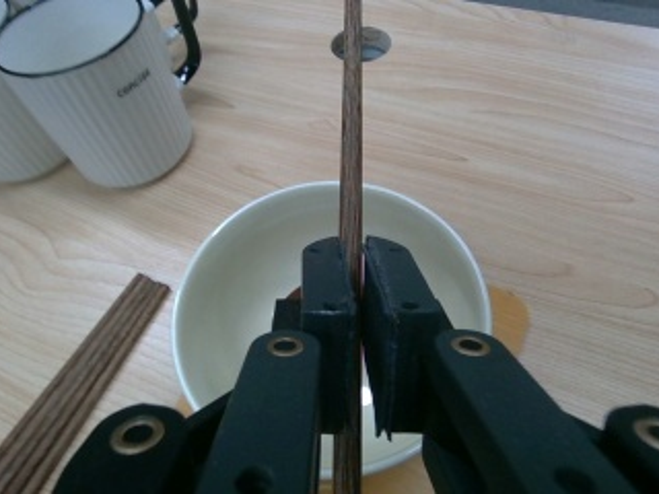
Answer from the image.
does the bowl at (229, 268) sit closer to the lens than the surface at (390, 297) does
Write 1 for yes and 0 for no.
0
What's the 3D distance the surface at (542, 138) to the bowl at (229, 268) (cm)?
22.5
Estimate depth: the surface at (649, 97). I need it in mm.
312
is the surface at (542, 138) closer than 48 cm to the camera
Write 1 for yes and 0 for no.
1
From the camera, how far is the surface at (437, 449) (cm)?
7.4
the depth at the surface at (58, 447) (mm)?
212
